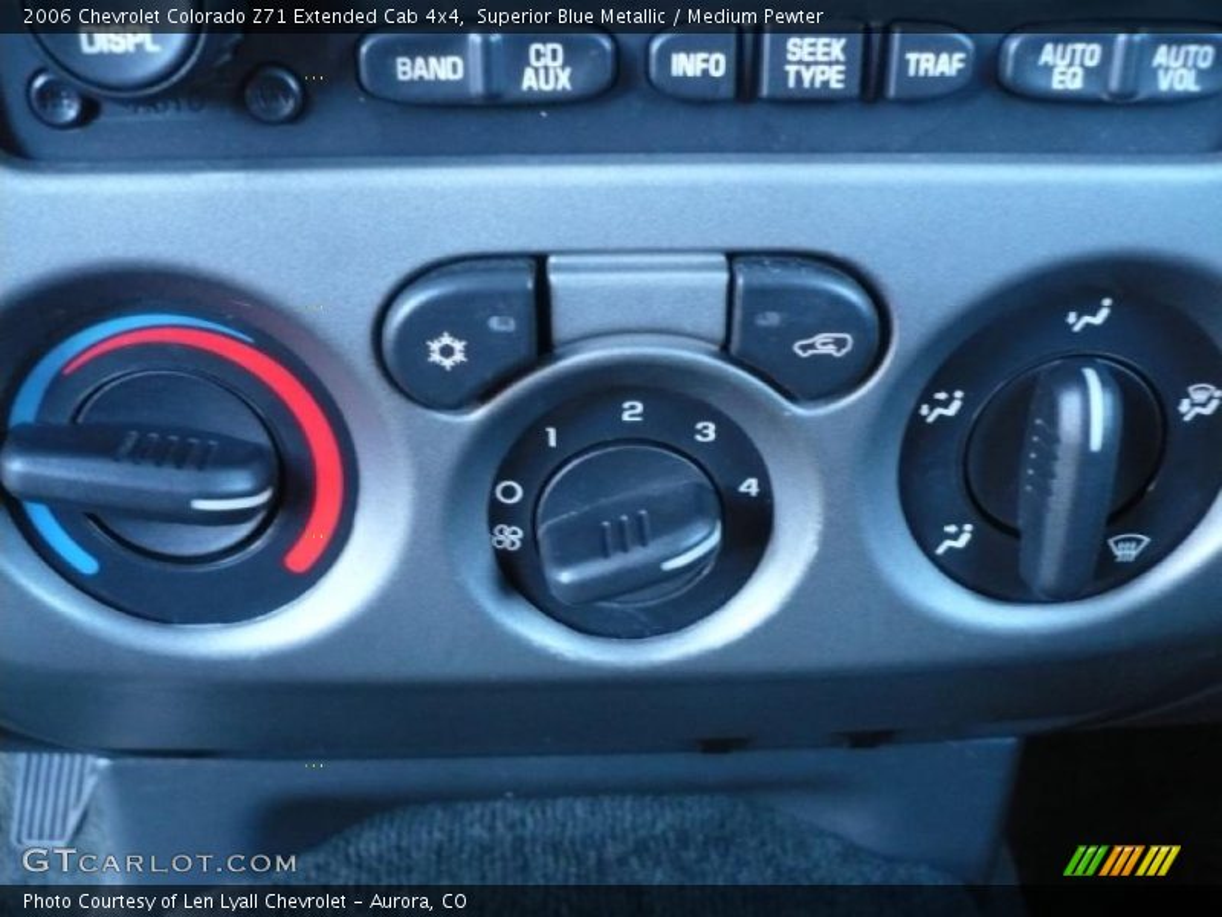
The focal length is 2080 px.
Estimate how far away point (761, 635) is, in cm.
35.3
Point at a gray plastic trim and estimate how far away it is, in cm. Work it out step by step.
Pixel: (639, 295)
Edge pixels: (552, 295), (729, 295)
Apparent size = 729 - 552 = 177 px
Real size: about 2.7 cm
Distance from the camera = focal length * real size / apparent size = 2080 * 2.7 / 177 = 31.7 cm
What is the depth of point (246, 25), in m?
0.308
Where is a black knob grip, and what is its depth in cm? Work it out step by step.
Pixel: (1068, 474)
Edge pixels: (1053, 599), (1083, 358)
Apparent size = sqrt((1083 - 1053)^2 + (599 - 358)^2) = 243 px
Real size: about 3.9 cm
Distance from the camera = focal length * real size / apparent size = 2080 * 3.9 / 243 = 33.4 cm
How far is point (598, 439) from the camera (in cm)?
34.4
